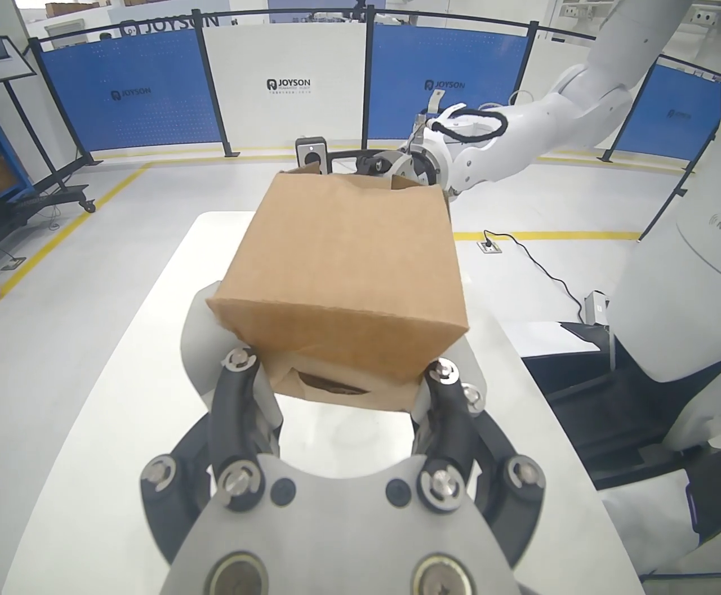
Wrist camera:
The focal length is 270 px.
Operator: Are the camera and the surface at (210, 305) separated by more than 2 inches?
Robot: yes
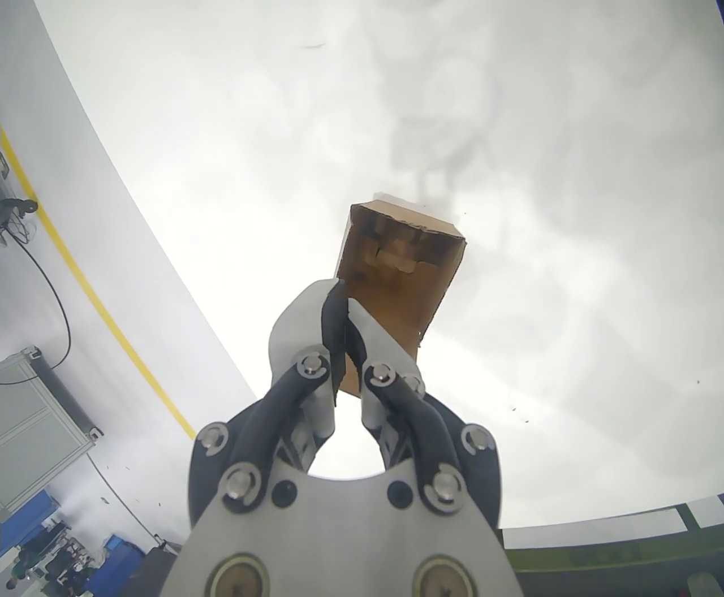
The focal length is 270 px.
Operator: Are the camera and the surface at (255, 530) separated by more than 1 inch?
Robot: yes
